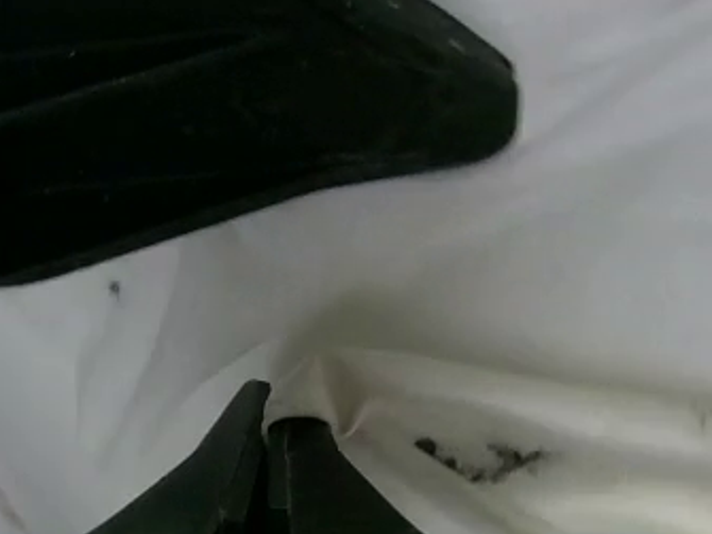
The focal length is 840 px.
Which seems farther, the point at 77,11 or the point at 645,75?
the point at 645,75

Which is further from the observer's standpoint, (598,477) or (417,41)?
(598,477)

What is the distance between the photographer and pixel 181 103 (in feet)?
0.337

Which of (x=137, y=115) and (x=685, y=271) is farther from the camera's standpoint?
(x=685, y=271)

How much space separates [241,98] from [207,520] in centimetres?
5.1

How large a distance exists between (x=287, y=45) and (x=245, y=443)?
1.97 inches

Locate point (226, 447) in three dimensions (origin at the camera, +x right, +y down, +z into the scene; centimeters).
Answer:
(-1.7, 2.3, 10.7)

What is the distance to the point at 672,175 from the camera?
17.6 cm

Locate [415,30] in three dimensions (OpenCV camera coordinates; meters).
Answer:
(0.007, -0.028, 0.102)

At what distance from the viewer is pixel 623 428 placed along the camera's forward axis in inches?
7.11

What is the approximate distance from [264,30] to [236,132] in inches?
0.60

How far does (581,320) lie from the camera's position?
18.4 cm

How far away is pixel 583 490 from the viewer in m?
0.187

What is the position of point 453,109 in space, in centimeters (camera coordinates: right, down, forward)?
(1.2, -2.0, 10.7)

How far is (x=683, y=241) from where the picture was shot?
0.582 ft

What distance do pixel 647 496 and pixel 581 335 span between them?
1.47 inches

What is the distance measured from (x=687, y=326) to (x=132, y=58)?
5.08 inches

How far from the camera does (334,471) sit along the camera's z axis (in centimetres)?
9.9

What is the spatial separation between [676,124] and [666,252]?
0.026 meters

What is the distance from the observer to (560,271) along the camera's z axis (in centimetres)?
18.6

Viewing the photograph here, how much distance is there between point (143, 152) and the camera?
4.24 inches
